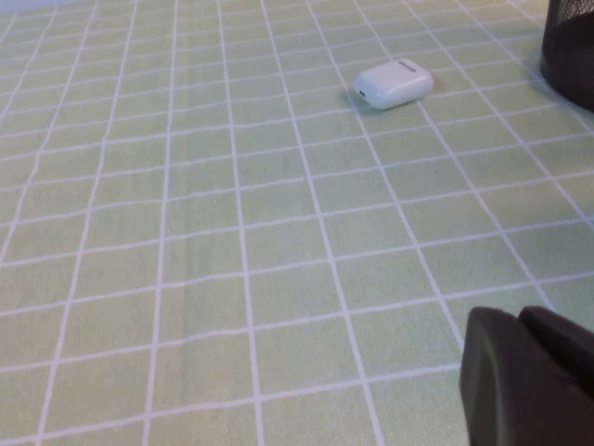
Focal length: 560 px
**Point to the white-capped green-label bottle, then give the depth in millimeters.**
Not found.

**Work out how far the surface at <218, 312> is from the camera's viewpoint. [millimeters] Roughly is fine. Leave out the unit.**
295

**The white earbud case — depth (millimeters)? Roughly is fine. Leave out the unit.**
420

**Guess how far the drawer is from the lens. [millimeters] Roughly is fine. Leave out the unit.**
Not in view.

